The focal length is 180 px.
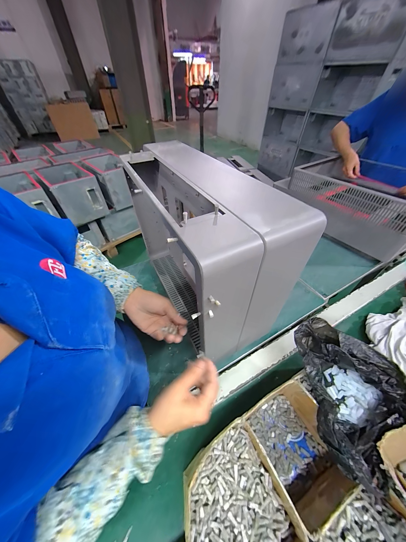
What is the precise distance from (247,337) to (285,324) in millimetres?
171

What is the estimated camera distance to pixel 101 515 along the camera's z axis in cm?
21.2

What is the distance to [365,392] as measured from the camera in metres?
0.322

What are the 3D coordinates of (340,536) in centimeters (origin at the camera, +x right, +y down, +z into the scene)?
(17.1, 32.9, 22.6)

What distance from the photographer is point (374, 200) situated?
23.83 inches

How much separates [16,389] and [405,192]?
1139 mm

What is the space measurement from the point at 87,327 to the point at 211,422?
0.343 m

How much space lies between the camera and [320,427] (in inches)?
10.66

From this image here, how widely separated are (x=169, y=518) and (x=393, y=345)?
583 millimetres

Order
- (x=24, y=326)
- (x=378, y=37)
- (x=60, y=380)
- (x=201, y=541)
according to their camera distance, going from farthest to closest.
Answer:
(x=378, y=37) > (x=201, y=541) > (x=60, y=380) > (x=24, y=326)

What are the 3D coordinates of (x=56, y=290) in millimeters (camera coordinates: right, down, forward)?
(-170, 22, 210)

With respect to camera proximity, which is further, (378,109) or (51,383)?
(378,109)

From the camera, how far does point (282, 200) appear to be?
287mm

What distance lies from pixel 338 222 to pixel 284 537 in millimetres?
850

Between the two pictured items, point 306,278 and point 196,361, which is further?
point 306,278

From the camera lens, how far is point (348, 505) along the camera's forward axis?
0.769ft

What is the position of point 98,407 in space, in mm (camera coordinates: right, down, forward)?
(-118, 154, 205)

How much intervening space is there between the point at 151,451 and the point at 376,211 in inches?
34.44

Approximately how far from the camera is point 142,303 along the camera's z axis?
12.74 inches

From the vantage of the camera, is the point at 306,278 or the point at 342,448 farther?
the point at 306,278

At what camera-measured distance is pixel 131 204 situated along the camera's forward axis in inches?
60.48

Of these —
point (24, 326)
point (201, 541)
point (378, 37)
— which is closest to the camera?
point (24, 326)

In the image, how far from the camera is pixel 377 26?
3.796ft
